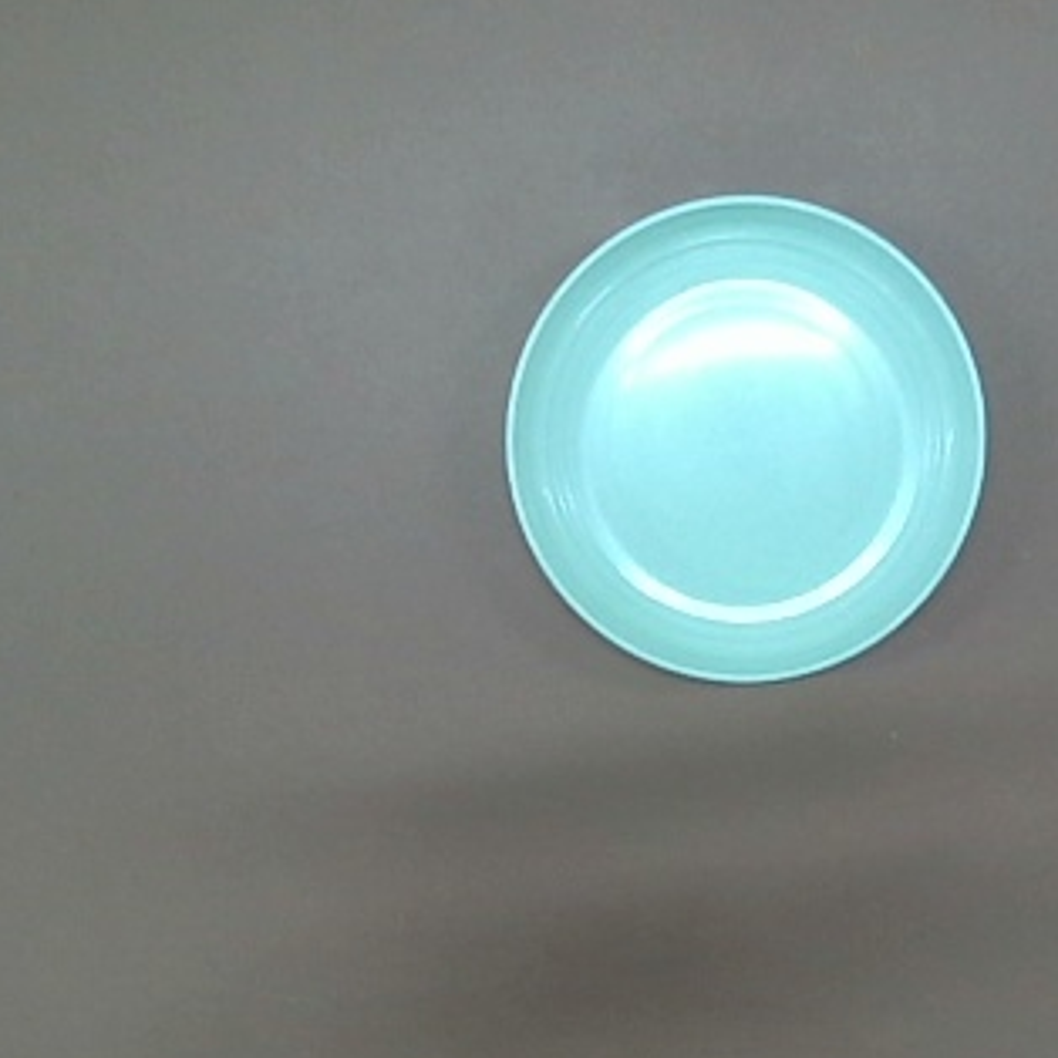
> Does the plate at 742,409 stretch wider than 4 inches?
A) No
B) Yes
B
